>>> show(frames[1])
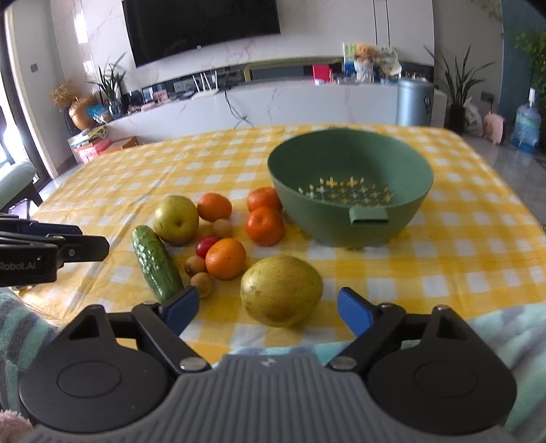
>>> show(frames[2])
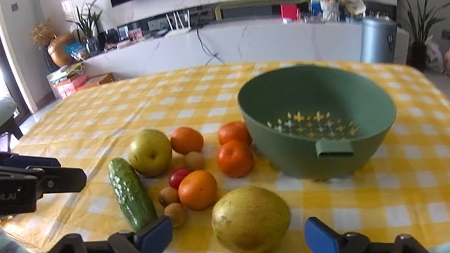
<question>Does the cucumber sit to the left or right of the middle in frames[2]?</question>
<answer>left</answer>
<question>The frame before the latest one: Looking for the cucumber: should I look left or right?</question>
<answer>left</answer>
